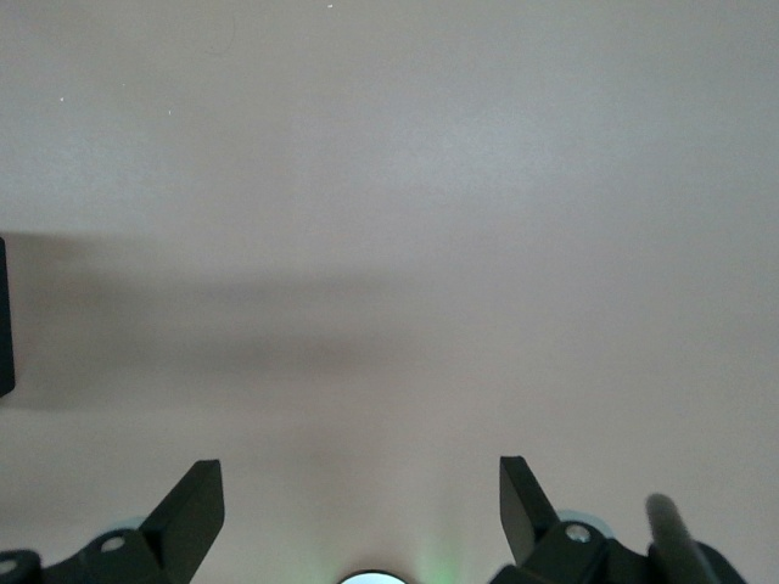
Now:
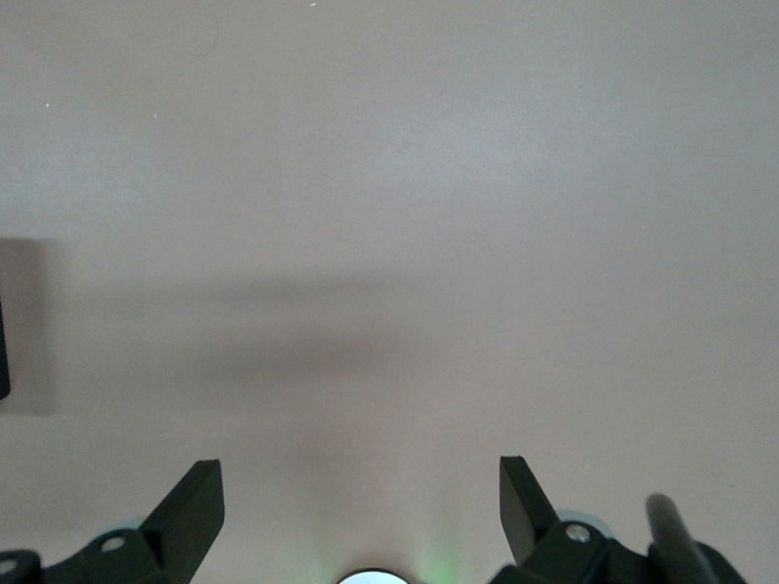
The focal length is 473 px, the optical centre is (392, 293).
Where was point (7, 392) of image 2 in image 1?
[12, 386]
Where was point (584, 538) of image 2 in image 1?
on the gripper
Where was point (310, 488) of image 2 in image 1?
[314, 488]
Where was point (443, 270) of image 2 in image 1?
[452, 274]
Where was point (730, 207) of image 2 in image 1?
[738, 218]
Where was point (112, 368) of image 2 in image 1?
[118, 363]
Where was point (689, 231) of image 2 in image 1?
[696, 241]
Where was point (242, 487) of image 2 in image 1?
[245, 486]
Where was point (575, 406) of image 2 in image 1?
[579, 412]
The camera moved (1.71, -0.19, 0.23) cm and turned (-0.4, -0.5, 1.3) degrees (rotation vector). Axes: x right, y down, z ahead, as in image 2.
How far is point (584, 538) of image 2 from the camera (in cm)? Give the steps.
Same point in image 1: it moves with the camera, so can't triangulate
Depth ≈ 10.1 cm
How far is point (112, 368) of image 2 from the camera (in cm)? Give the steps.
Same point in image 1: (118, 363)
Lens distortion: small
With the camera's turn undone = (118, 363) rotated by (0.4, 0.5, -1.3) degrees = (125, 365)
Parallax in x = 125 - 112 = 13 px
Pixels from centre = 125 - 392 = -267 px
Depth = (focal length × move right - pixels from centre × move ahead) / parallax = (473 × 1.71 - (-267) × 0.23) / 13 = (808.83 - (-61.41)) / 13 = 870.24 / 13 = 66.9 cm
